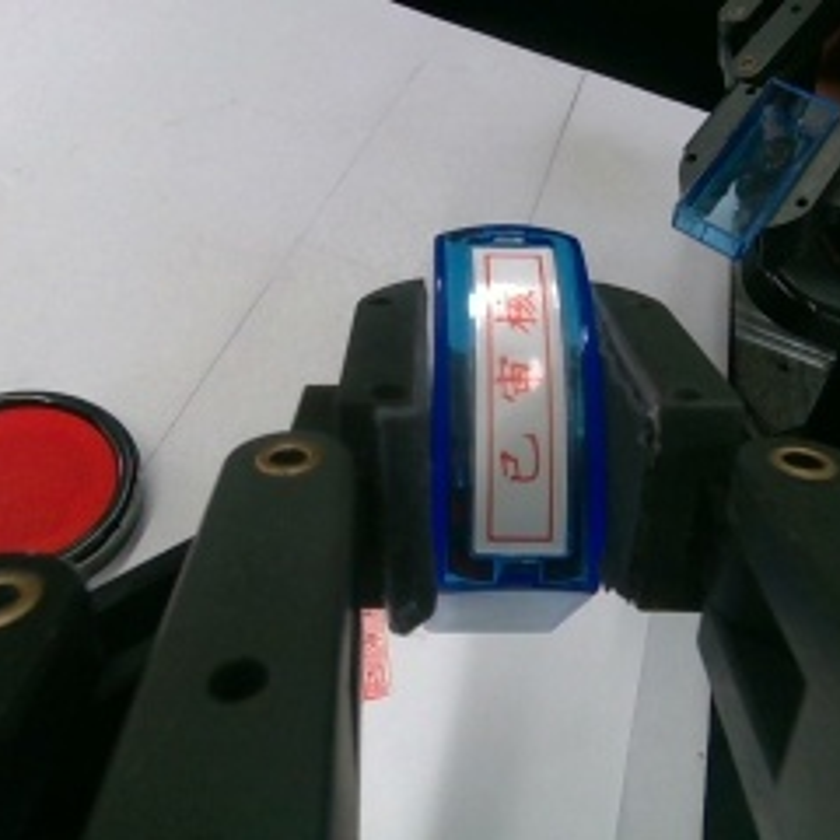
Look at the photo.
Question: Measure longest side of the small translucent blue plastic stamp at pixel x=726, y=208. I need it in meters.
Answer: Roughly 0.048 metres.

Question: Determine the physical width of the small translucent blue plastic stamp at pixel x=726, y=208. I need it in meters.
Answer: Roughly 0.022 metres.

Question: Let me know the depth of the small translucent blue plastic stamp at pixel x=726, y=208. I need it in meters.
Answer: Roughly 0.208 metres.

